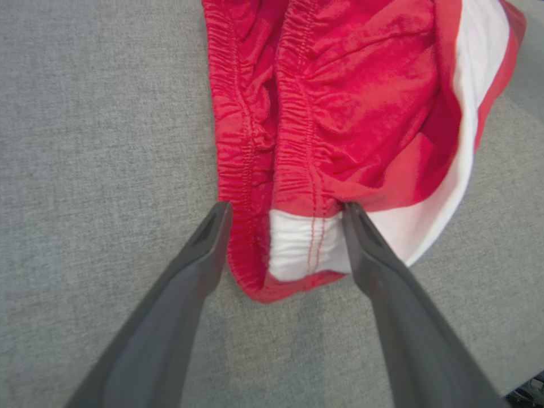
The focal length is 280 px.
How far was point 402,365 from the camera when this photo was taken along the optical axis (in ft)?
0.199

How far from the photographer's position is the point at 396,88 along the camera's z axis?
134mm

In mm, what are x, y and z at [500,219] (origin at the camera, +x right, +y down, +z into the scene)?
(145, 10, 166)

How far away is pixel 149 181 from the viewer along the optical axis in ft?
0.420

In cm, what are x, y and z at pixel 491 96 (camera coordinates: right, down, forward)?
(12.5, -6.1, 14.6)

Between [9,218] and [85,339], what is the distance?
6.0 centimetres

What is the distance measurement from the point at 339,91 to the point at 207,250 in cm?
10.6

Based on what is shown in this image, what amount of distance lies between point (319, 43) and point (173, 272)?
13.5cm

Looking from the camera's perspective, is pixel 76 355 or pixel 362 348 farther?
pixel 362 348

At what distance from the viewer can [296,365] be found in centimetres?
12.6

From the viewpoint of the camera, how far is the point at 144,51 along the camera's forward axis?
0.476ft

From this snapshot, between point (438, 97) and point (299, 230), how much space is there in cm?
10.9

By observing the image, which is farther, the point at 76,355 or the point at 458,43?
the point at 458,43

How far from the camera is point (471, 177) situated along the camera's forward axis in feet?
0.547

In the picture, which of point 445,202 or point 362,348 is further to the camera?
point 362,348

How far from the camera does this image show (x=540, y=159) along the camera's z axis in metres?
0.185

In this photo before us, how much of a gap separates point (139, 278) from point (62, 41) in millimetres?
131

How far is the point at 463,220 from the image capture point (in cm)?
15.9

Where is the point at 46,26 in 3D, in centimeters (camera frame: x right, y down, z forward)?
(-12.1, -9.5, 13.9)

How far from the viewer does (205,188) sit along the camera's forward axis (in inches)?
5.20

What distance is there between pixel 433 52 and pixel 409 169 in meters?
0.068
